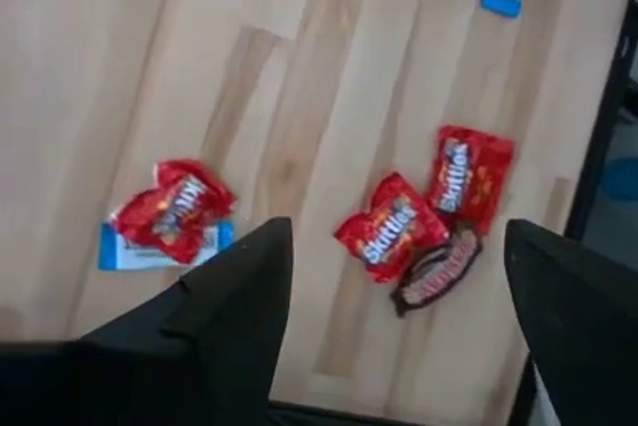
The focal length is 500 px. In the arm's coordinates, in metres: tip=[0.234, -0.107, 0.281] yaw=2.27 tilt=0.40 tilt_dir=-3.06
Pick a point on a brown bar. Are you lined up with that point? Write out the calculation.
Brown bar: pixel (438, 275)
Going straight down, the gripper lands at: (283, 167)
Offset right in the picture ≈ 0.118 m
Offset up in the picture ≈ -0.086 m
Picture right, in the arm's axes = (cos(yaw), sin(yaw)) = (cos(2.27), sin(2.27)) = (-0.644, 0.765)
Picture up, in the arm's axes = (-sin(yaw), cos(yaw)) = (-0.765, -0.644)
Move = offset right × picture right + offset up × picture up = 0.118 × (-0.644, 0.765) + (-0.086) × (-0.765, -0.644) = (-0.010, 0.146) m
Target = tip + move = (0.234, -0.107) + (-0.010, 0.146) = (0.224, 0.039) m
Length of the move = √((-0.010)² + 0.146²) = 0.146 m
Lined up (within 0.02 m)? 0.146 ≥ 0.02, so no
